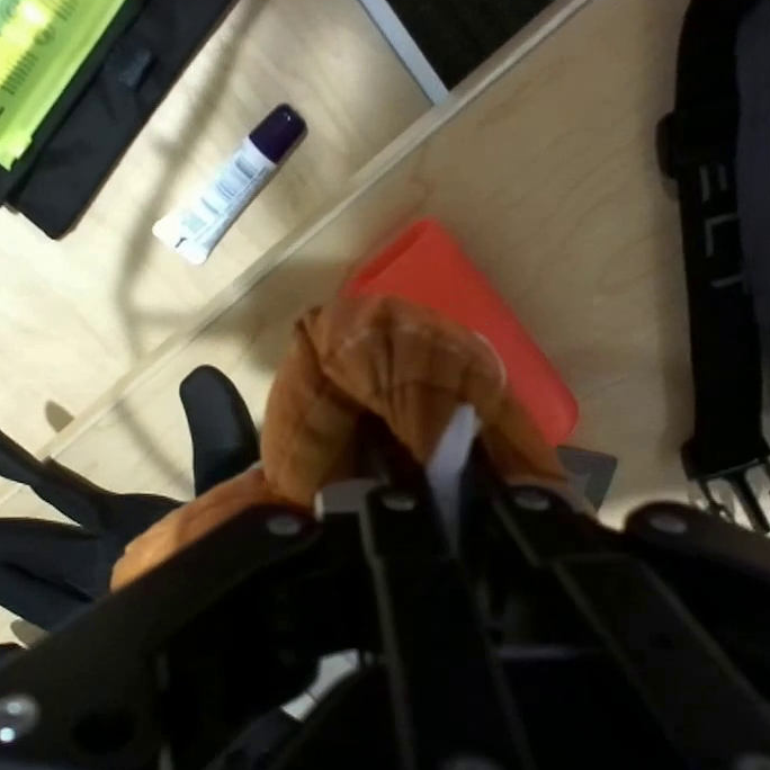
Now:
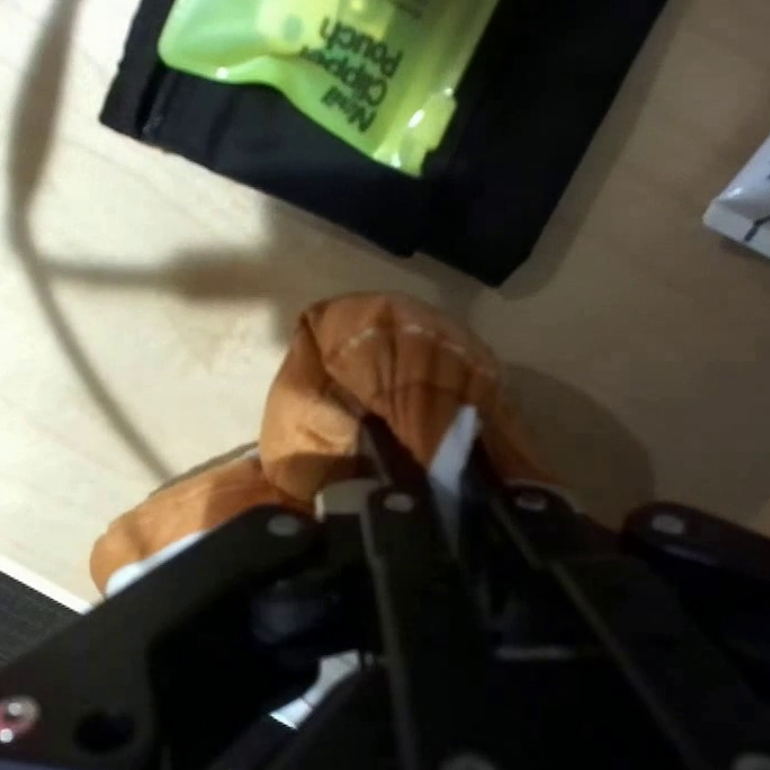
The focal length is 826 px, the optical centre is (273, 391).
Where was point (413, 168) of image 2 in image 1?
[6, 165]
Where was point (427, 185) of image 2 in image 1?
[13, 175]
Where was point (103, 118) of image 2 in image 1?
out of view
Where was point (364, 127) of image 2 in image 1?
out of view
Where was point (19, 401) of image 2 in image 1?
out of view
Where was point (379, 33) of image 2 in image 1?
out of view
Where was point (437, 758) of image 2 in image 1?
on the gripper
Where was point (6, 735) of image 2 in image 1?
on the gripper
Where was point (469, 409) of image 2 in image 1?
on the gripper
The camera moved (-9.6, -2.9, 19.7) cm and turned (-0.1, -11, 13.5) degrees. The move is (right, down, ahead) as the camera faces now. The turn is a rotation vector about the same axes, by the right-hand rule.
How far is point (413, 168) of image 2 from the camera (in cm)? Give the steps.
In image 1: (6, 165)
Lens distortion: small
With the camera's turn undone = (6, 165) rotated by (0.1, 11, -13.5) degrees = (129, 221)
Parallax in x = 129 - 413 = -284 px
Pixels from centre = 129 - 273 = -144 px
Depth = (focal length * move right - pixels from centre * move ahead) / parallax = (826 * (-9.6) - (-144) * 19.7) / (-284) = (-7929.6 - (-2836.8)) / (-284) = -5092.8 / (-284) = 17.9 cm
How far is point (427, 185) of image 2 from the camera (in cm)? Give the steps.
In image 1: (13, 175)
Lens distortion: small
With the camera's turn undone = (13, 175) rotated by (0.1, 11, -13.5) degrees = (137, 229)
Parallax in x = 137 - 427 = -290 px
Pixels from centre = 137 - 273 = -136 px
Depth = (focal length * move right - pixels from centre * move ahead) / parallax = (826 * (-9.6) - (-136) * 19.7) / (-290) = (-7929.6 - (-2679.2)) / (-290) = -5250.4 / (-290) = 18.1 cm
